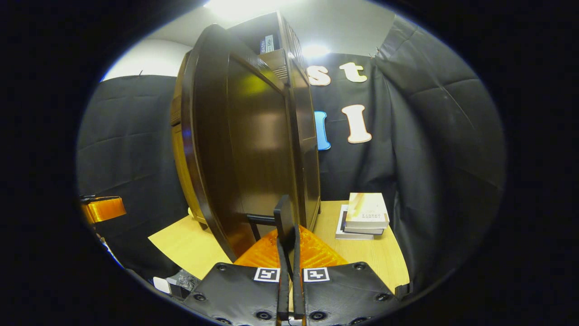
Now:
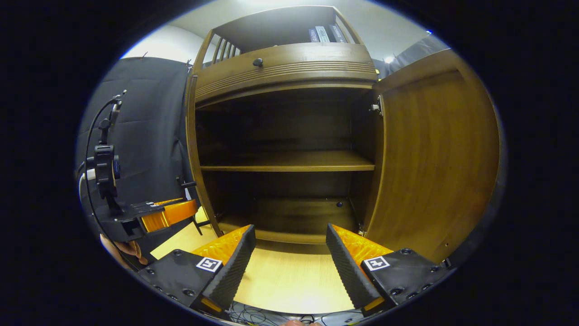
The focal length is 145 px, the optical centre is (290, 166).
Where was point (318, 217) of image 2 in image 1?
hidden
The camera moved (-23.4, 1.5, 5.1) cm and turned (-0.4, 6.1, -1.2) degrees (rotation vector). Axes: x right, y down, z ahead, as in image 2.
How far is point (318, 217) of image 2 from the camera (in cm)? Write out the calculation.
Match in image 1: hidden, so can't triangulate
Depth by eye ≈ 56.0 cm
